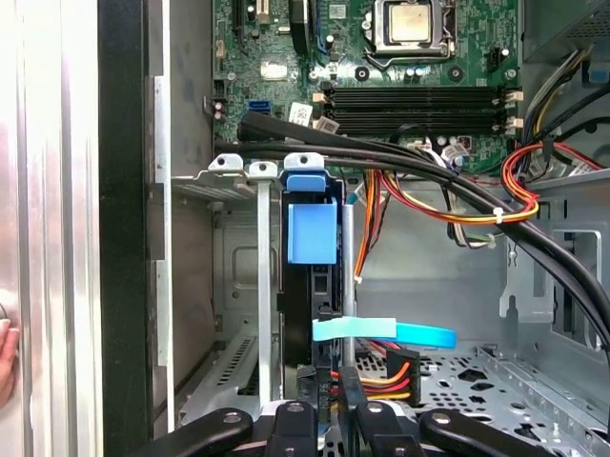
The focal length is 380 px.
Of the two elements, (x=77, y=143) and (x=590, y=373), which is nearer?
(x=590, y=373)

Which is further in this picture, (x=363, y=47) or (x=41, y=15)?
(x=41, y=15)

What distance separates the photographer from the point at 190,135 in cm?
25.0

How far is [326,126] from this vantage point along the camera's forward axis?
9.63 inches

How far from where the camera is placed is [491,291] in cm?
31.9

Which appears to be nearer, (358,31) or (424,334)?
(424,334)

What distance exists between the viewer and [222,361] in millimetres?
253

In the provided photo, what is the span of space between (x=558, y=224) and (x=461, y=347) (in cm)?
12.7

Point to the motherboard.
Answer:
[418,66]

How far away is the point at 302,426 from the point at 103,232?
107 mm

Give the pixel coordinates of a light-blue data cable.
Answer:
(400, 333)

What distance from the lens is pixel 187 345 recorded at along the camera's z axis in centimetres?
24.0

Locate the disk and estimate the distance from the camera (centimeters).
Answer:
[313, 276], 16.9 centimeters

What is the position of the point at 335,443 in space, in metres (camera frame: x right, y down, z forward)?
(0.013, 0.090, 0.160)

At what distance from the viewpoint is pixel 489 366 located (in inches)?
11.27

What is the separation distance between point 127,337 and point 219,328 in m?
0.172

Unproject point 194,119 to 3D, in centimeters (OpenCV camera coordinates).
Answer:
(-7.6, -7.9, 26.0)

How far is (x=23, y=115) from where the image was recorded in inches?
12.85

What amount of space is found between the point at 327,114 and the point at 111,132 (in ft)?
0.595

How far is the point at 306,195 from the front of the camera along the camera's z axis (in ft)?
0.544
